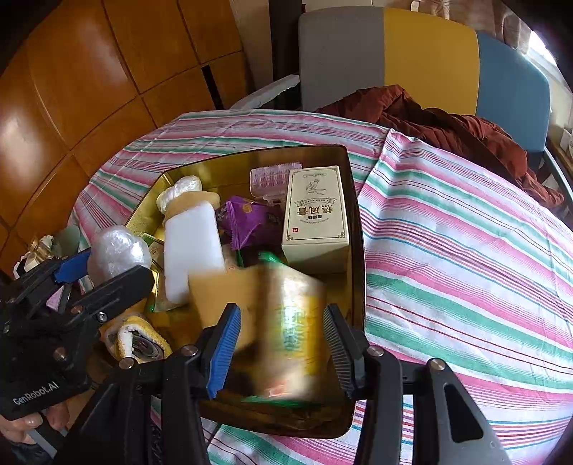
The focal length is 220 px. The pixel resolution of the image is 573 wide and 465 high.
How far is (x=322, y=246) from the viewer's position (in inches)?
6.49

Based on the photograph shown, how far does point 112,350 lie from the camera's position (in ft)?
0.436

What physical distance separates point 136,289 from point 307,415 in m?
0.141

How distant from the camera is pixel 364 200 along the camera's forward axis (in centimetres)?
24.8

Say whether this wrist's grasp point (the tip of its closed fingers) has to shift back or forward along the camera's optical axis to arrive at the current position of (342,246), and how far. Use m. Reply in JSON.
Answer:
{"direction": "forward", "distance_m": 0.033}

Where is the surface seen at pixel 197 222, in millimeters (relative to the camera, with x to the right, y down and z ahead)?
(-84, -27, 209)

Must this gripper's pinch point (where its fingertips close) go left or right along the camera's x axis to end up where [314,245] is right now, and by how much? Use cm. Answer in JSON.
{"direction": "right", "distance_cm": 2.4}

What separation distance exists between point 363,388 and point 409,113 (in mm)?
577

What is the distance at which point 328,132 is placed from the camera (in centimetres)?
35.7

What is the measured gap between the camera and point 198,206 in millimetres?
222

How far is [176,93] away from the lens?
2.568 feet

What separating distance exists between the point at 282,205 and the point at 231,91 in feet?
4.012

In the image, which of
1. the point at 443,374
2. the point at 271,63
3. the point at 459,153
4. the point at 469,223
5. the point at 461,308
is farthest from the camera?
the point at 271,63

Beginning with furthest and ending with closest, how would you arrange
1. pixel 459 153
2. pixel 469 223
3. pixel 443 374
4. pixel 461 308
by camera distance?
pixel 459 153, pixel 469 223, pixel 461 308, pixel 443 374

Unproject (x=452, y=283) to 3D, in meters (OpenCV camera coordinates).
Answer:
(0.173, 0.035, 0.171)

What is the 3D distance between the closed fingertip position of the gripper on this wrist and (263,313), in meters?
0.019

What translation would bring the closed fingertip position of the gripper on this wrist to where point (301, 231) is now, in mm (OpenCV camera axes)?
(15, -51, 44)

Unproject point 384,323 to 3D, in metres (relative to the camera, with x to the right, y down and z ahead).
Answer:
(0.088, 0.063, 0.166)

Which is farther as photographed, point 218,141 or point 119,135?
point 119,135

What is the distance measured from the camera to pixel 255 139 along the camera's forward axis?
39.0cm

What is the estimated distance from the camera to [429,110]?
359 millimetres

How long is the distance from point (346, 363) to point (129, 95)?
1102 mm

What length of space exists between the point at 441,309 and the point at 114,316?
24.4 cm

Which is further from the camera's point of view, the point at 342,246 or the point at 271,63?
the point at 271,63

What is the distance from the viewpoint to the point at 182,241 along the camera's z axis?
0.654 ft

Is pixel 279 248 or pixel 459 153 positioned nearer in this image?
pixel 279 248

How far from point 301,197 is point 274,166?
90 millimetres
